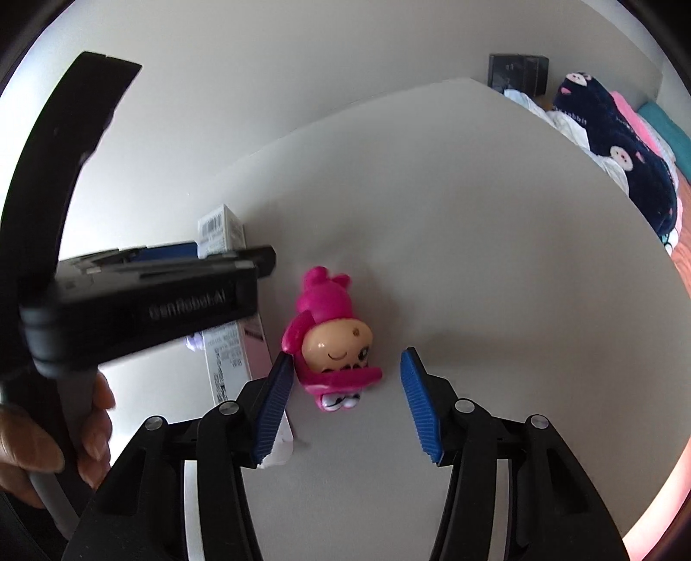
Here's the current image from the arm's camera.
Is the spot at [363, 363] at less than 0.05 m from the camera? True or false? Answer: false
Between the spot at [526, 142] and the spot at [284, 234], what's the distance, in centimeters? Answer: 24.1 cm
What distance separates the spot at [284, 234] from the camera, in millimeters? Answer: 187 mm
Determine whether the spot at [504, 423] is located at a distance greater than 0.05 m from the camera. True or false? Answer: true
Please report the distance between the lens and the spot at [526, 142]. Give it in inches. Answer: 7.1 in
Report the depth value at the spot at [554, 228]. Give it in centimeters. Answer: 14.2 cm
